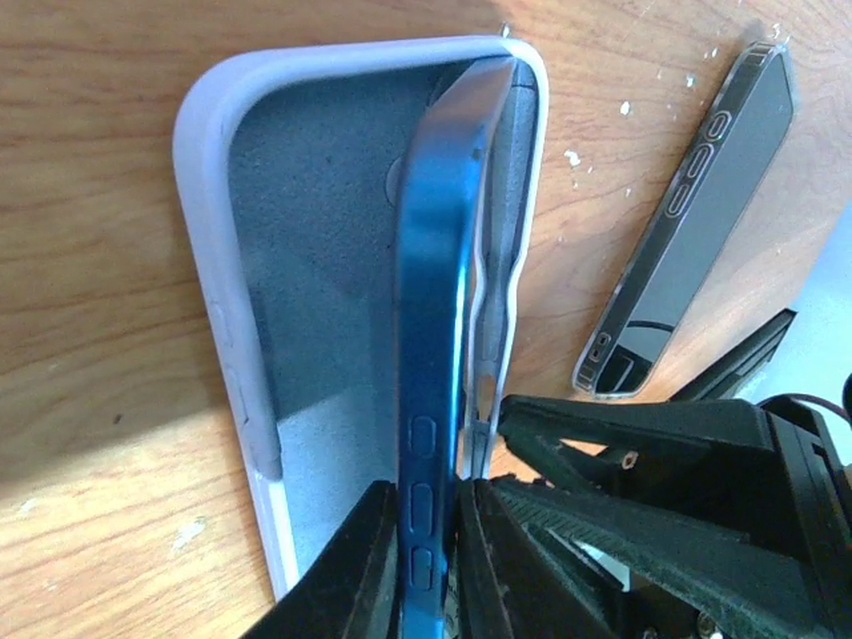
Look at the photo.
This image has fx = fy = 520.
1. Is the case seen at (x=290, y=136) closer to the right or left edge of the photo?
left
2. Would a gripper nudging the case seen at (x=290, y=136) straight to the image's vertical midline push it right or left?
right
